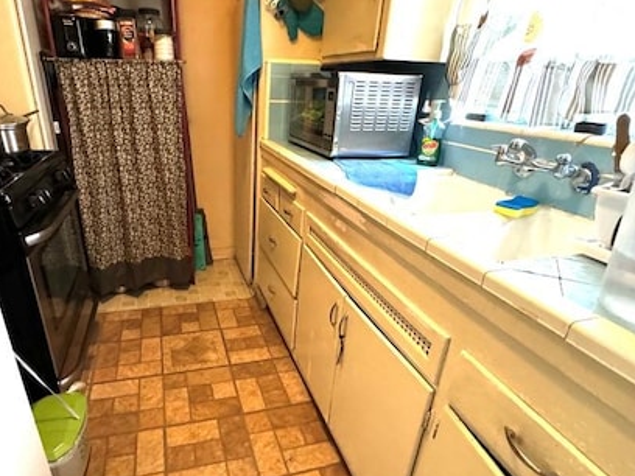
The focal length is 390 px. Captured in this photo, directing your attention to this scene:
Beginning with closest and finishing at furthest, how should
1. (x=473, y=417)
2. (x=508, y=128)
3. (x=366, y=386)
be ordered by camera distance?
(x=473, y=417) < (x=366, y=386) < (x=508, y=128)

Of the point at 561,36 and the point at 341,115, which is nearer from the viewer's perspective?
the point at 561,36

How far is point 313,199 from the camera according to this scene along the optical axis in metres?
1.44

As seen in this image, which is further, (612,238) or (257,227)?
(257,227)

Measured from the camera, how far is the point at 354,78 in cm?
155

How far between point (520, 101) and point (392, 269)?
0.72 metres

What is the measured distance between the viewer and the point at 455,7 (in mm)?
1487

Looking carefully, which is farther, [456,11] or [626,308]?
[456,11]

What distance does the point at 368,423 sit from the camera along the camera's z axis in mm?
1085

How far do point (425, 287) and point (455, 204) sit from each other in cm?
65

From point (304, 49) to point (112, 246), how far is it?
144 cm

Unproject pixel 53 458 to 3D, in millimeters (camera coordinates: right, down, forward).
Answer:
(-783, 653, 993)

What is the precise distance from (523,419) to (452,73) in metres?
1.24

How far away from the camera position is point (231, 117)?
8.30 feet

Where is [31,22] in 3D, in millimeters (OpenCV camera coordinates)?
(-1287, -958, 1660)

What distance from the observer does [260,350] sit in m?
1.90

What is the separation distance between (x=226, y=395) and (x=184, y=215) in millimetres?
1085

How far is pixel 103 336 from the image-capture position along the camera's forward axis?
72.6 inches

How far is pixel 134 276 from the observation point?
7.11 feet

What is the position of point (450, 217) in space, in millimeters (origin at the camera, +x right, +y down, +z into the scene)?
(337, -46, 1098)

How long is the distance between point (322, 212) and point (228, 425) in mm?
906

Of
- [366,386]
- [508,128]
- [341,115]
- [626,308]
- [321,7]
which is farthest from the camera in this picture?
[321,7]

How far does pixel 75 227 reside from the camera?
1716 millimetres
